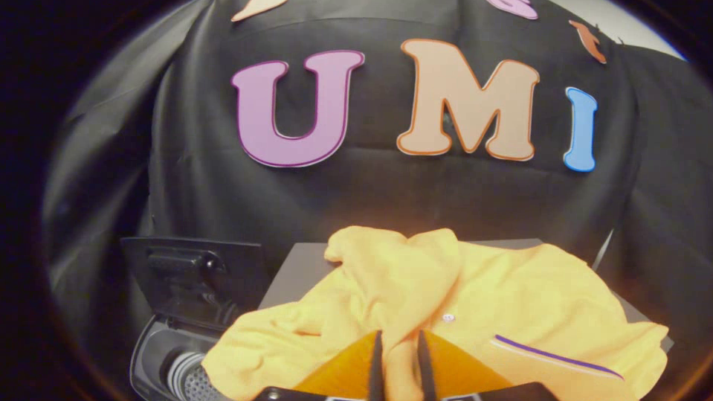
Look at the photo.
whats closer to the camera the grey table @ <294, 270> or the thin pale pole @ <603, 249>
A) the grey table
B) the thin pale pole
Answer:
A)
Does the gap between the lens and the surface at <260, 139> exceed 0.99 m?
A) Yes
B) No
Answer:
B)
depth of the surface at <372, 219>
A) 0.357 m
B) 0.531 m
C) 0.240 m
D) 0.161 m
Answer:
B)
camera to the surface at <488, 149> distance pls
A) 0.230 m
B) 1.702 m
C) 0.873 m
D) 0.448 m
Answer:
D)
